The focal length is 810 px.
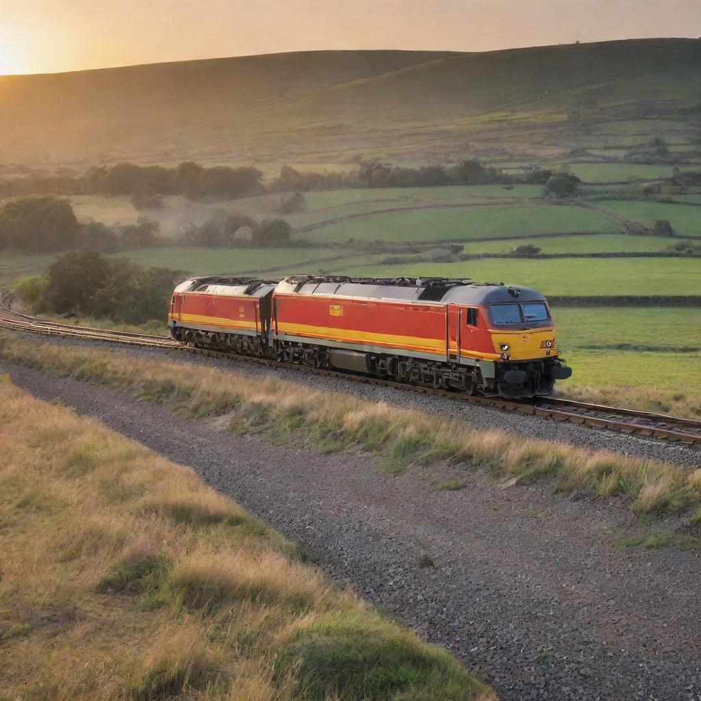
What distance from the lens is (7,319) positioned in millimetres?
72688

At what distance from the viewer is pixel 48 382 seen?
41594 mm

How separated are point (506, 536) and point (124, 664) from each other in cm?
829

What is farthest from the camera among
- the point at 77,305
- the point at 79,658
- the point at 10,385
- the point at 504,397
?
the point at 77,305

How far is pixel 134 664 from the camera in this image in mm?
9969

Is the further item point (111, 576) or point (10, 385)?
point (10, 385)

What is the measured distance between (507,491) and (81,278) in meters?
69.0

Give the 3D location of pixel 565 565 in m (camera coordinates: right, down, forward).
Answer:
(3.81, 3.81, 14.28)

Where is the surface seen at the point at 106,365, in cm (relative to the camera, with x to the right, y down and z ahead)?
(-1236, 75, 4078)

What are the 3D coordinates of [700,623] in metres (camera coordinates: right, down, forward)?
(5.14, 4.00, 11.82)

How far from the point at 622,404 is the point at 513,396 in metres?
5.28

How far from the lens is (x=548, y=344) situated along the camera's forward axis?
26031 millimetres

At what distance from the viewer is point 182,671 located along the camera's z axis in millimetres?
9766

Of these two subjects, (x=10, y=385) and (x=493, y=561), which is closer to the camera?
(x=493, y=561)

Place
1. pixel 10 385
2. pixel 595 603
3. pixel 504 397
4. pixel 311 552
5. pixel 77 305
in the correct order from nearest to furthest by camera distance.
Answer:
pixel 595 603
pixel 311 552
pixel 504 397
pixel 10 385
pixel 77 305

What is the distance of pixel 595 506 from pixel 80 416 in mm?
22278

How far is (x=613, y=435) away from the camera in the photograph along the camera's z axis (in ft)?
66.3

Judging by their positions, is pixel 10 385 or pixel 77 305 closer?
pixel 10 385

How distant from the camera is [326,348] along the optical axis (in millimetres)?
34469

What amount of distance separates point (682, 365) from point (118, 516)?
39.1 meters

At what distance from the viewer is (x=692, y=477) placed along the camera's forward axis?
15977 millimetres

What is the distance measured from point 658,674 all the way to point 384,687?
3.72 meters

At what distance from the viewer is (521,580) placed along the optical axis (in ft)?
45.4
